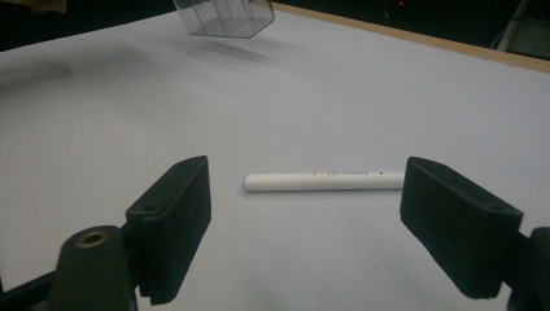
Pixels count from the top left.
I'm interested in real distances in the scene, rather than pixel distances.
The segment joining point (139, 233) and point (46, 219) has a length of 19.0 cm.
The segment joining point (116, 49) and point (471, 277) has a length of 52.2 cm.
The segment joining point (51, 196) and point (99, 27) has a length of 52.0 cm.
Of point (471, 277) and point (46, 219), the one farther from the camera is point (46, 219).
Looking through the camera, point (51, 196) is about 21.3 cm away.
